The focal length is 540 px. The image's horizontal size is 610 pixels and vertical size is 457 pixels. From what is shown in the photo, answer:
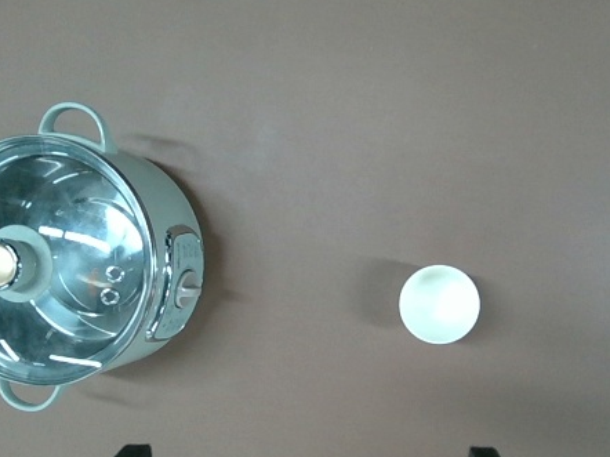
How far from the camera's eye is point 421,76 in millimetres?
597

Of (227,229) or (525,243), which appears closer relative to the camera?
(525,243)

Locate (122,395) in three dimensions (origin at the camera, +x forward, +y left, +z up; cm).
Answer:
(65.7, 22.4, -20.6)

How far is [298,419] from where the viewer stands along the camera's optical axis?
614 millimetres

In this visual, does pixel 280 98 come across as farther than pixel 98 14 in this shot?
No

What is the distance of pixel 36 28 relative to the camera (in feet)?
2.249

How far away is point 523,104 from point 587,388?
1.048 ft

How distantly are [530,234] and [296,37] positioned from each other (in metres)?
0.342

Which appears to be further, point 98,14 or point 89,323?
point 98,14

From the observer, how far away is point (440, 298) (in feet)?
1.743

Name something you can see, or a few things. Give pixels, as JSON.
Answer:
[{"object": "pot", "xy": [64, 268]}]

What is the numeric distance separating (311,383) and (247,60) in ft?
1.244

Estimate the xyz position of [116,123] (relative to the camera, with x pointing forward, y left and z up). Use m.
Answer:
(0.664, 0.222, 0.123)

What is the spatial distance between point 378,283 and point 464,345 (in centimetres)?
11.9

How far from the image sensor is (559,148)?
567 millimetres

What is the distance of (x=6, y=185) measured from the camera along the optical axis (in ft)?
1.850

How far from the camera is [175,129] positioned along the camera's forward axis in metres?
0.650

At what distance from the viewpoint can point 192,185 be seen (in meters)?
0.645
